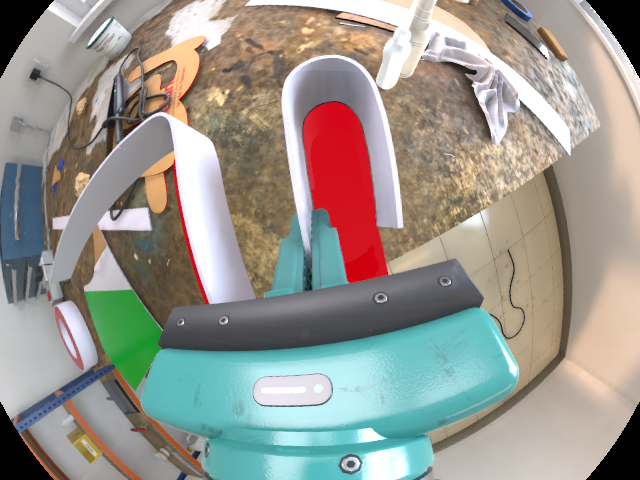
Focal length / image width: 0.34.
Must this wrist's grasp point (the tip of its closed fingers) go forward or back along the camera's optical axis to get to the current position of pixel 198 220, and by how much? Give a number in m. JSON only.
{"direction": "back", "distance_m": 0.026}

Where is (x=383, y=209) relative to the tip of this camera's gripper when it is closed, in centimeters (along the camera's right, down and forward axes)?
(4.7, -0.8, -1.6)

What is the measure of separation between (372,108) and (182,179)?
0.128m

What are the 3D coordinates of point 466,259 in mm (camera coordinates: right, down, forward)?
(781, 104, 966)

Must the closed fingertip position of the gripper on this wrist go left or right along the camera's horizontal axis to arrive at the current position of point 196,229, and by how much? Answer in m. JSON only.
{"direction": "left", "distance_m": 0.073}

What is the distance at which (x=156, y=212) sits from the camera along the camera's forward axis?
0.841 ft

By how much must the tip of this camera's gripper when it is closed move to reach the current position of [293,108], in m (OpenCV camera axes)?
(-0.012, -0.075, -0.028)

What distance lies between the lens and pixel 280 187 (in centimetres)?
24.5

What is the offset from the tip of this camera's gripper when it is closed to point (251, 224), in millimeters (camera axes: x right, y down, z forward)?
(-77, -7, 98)

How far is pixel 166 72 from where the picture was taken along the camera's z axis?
0.243 m

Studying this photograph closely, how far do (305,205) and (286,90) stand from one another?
0.071 metres

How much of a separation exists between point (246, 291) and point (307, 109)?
0.515 feet

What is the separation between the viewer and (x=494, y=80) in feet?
0.620

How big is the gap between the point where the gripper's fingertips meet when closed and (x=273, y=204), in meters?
0.111

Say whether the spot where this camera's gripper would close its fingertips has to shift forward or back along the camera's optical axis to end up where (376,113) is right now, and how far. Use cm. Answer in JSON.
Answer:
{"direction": "back", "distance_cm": 4.3}

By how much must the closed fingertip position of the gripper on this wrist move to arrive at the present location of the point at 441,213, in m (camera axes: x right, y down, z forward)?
(0.154, -0.020, 0.082)

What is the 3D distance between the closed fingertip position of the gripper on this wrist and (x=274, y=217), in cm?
10.8

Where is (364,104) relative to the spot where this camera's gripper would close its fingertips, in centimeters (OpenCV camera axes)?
(3.7, -8.3, -2.4)

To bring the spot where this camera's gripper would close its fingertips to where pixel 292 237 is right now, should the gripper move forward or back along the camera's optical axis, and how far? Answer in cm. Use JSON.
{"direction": "back", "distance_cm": 3.2}

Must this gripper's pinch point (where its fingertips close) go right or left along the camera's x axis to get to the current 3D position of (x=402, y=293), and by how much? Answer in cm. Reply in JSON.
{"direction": "right", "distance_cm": 2.9}
